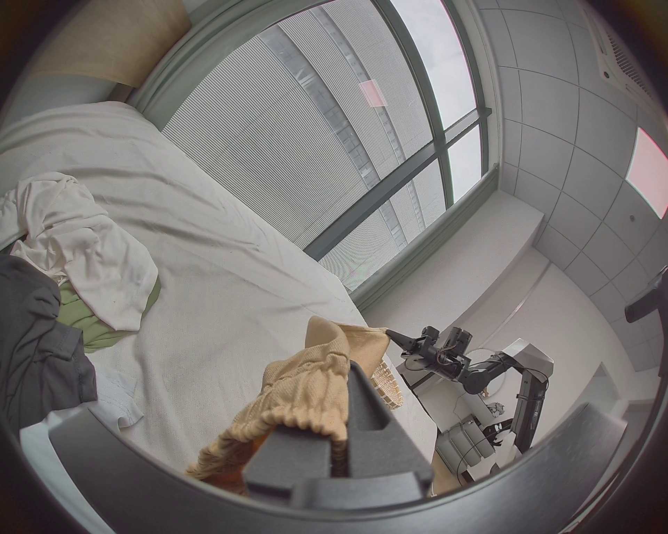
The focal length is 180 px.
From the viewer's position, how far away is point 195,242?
14.84 inches

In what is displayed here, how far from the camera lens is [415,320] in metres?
1.861

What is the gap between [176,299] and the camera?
0.252 m

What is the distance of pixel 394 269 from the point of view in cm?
189.5

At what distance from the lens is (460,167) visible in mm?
1655

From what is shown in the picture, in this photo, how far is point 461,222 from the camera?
1961 millimetres

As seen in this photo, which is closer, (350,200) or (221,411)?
(221,411)

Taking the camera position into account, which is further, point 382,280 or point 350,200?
point 382,280

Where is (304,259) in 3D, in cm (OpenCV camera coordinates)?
(-19.2, -4.9, 115.6)

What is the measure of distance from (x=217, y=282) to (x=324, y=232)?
1.194 meters

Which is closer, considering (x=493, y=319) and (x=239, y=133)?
(x=239, y=133)

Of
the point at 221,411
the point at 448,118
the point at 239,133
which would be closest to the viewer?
the point at 221,411

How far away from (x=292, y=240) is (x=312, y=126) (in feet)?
2.726

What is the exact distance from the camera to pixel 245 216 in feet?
2.667

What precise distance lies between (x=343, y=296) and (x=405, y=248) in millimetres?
963

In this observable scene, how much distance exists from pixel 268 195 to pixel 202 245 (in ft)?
2.659

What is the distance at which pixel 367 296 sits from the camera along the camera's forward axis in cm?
195.7

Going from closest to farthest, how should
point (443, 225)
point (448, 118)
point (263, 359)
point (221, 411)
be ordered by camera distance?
point (221, 411)
point (263, 359)
point (448, 118)
point (443, 225)

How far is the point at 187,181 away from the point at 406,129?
1549mm

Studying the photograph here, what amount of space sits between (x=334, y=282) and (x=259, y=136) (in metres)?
1.148

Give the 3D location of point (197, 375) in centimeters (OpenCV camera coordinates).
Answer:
(-20.0, 15.9, 20.0)

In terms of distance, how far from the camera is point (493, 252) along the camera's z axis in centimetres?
168.7

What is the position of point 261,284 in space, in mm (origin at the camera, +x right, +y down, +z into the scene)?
(-220, 52, 526)
